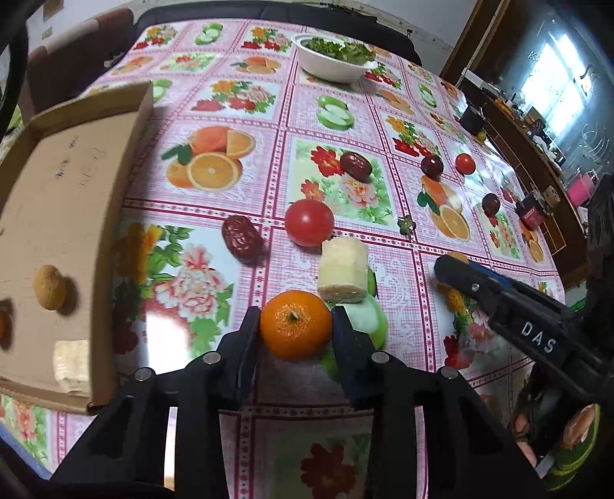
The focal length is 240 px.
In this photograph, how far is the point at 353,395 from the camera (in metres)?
0.06

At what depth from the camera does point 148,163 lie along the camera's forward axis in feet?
0.55

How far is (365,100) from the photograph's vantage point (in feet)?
0.97

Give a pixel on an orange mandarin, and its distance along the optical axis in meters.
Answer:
(296, 324), 0.099 meters

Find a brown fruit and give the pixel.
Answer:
(49, 287)

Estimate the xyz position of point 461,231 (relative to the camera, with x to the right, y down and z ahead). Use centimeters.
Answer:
(17.8, -2.2, 20.9)

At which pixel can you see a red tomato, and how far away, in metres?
(309, 221), 0.141 metres

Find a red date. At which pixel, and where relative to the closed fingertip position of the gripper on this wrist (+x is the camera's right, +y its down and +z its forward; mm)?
(243, 239), offset (-30, -42, 5)

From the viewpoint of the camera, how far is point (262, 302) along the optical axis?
0.14 metres

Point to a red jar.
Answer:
(532, 213)

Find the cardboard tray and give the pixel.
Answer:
(57,215)

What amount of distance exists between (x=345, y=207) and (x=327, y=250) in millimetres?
66

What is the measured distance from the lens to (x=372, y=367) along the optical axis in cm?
7.1

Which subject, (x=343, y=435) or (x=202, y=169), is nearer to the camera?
(x=343, y=435)

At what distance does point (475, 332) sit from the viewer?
15.4cm

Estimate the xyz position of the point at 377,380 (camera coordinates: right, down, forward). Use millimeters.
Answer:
(27, 43, 67)

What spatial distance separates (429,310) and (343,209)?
0.347ft

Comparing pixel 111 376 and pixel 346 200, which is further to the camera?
pixel 346 200

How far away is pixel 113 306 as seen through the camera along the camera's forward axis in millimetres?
112

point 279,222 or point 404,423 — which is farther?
point 279,222

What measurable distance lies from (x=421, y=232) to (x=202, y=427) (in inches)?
8.35

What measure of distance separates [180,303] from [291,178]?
5.05 inches

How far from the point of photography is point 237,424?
3.92 inches
